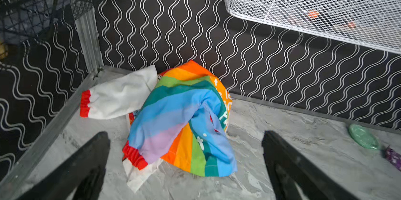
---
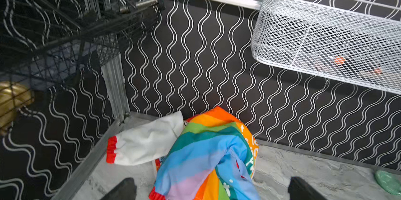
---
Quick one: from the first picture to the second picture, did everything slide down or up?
down
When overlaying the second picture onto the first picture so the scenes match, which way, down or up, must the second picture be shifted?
up
